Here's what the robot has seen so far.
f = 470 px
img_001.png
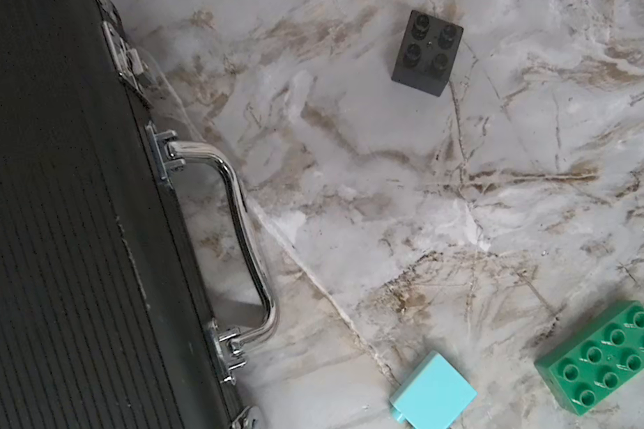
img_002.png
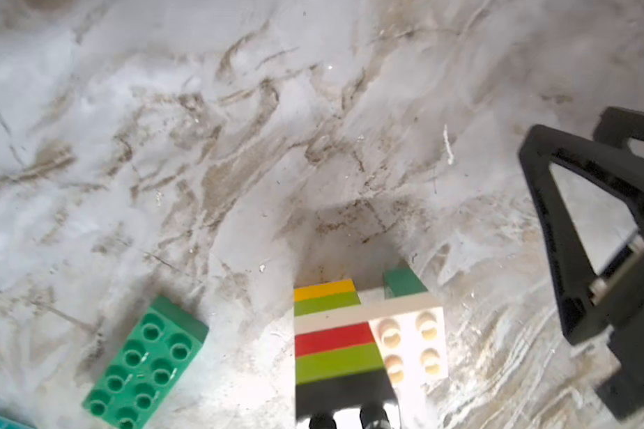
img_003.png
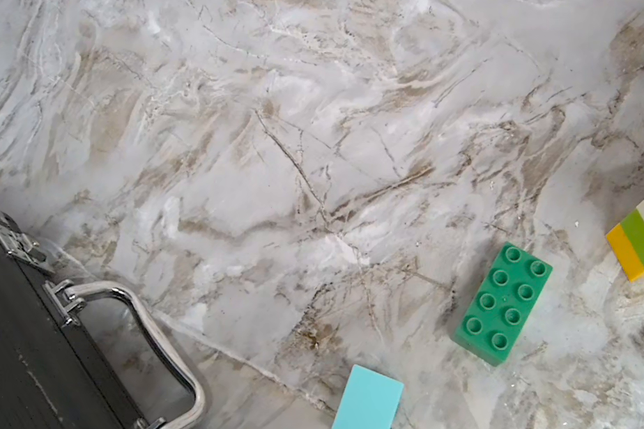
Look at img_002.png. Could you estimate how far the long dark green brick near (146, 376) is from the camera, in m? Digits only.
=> 0.236
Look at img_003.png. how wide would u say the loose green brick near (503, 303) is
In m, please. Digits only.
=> 0.032
